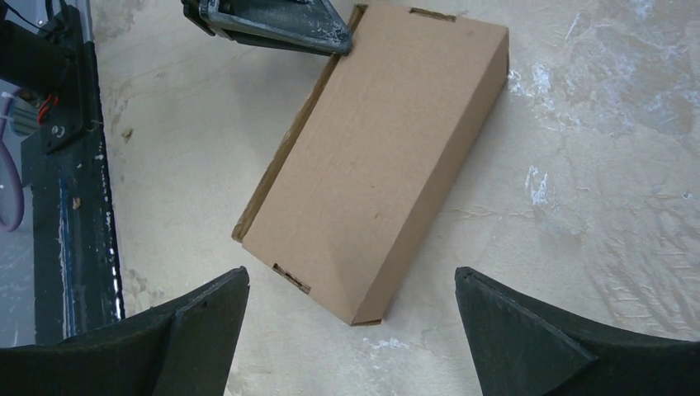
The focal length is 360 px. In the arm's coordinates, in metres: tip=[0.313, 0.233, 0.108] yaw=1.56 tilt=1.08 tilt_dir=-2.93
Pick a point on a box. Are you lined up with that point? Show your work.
Box: pixel (351, 193)
Spot straight below the gripper: (406, 298)
Gap right in the picture: about -0.017 m
Gap up in the picture: about 0.057 m
Picture right, in the arm's axes = (cos(yaw), sin(yaw)) = (cos(1.56), sin(1.56)) = (0.011, 1.000)
Picture up, in the arm's axes = (-sin(yaw), cos(yaw)) = (-1.000, 0.011)
Move = gap right * picture right + gap up * picture up = -0.017 * (0.011, 1.000) + 0.057 * (-1.000, 0.011) = (-0.057, -0.016) m
Goal = tip + move = (0.313, 0.233) + (-0.057, -0.016) = (0.256, 0.217) m
Distance to move = sqrt((-0.057)^2 + (-0.016)^2) = 0.059 m
Lined up (within 0.02 m)? 0.059 >= 0.02, so no
